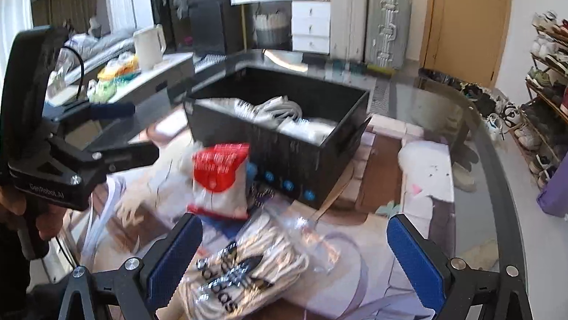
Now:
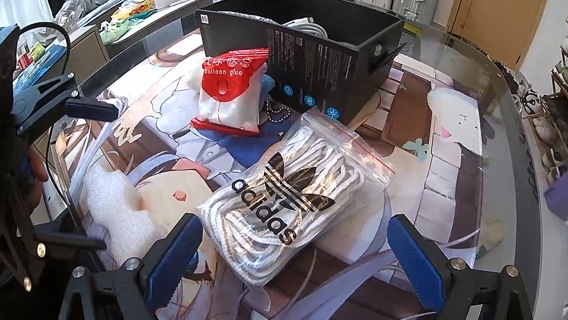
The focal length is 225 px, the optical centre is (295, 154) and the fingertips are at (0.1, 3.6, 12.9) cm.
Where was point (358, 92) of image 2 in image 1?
[329, 173]
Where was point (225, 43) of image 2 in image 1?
[210, 130]
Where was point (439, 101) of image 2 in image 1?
[409, 158]
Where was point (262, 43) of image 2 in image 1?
[243, 136]
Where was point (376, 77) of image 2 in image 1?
[345, 156]
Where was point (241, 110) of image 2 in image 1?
[230, 199]
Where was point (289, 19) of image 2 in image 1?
[266, 99]
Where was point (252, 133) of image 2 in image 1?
[241, 219]
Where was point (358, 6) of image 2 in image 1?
[326, 83]
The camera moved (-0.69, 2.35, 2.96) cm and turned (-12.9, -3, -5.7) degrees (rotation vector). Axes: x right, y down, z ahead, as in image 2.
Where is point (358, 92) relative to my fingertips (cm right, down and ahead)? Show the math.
Same point in image 1: (329, 173)
Lens distortion: too large to triangulate
Depth ≈ 15.9 cm
Right of the camera ≈ 4.7 cm
Down from the camera ≈ -4.6 cm
From the fingertips = (right, down, depth) − fingertips = (4.7, -4.6, 15.9) − (0.1, 3.6, 12.9) = (4.6, -8.2, 3.0) cm
Is that point where the fingertips would close? no
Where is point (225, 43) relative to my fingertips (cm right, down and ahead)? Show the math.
Same point in image 1: (210, 130)
Lens distortion: too large to triangulate
Depth ≈ 18.8 cm
Right of the camera ≈ -6.7 cm
Down from the camera ≈ -10.5 cm
From the fingertips = (right, down, depth) − fingertips = (-6.7, -10.5, 18.8) − (0.1, 3.6, 12.9) = (-6.8, -14.1, 5.9) cm
Is that point where the fingertips would close? no
